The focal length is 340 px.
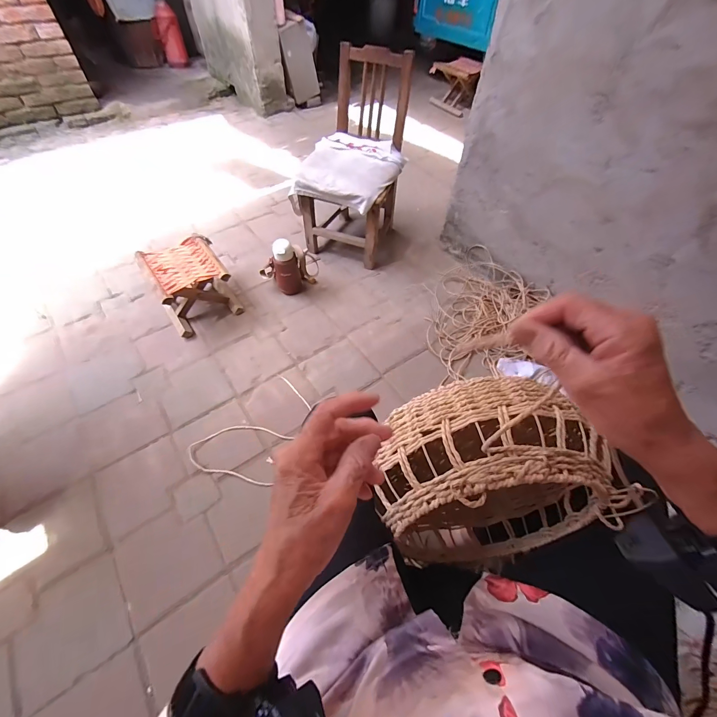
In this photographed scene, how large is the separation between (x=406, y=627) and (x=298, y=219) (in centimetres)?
161.2

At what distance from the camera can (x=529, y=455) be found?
33.4 centimetres

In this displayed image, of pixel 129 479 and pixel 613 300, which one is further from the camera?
pixel 613 300

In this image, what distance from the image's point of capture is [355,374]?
1068mm

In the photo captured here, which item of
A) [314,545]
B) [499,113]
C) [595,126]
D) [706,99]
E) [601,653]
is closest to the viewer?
[314,545]

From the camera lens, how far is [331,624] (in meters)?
0.325

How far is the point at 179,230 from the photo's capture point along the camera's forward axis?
1481 mm

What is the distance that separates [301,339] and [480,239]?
80.7 centimetres

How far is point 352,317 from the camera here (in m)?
1.239

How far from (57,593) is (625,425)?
1.098 m

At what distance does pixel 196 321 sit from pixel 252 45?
190.6 cm

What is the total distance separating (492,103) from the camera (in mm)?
1030

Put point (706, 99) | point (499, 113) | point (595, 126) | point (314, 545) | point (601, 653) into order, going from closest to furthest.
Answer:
point (314, 545) < point (601, 653) < point (706, 99) < point (595, 126) < point (499, 113)

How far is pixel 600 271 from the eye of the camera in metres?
1.018

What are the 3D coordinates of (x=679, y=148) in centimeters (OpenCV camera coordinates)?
(72.8, -47.7, 76.4)

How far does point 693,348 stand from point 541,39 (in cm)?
93.5

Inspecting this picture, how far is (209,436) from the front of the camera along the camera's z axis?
37.88 inches

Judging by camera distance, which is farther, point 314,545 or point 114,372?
point 114,372

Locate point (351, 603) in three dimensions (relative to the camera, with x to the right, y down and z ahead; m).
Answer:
(-0.007, 0.243, 0.335)

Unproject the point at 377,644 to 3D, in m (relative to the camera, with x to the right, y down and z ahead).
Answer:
(0.018, 0.266, 0.313)

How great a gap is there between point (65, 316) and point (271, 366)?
779 millimetres

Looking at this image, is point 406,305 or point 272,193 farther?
point 272,193

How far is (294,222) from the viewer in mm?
1602
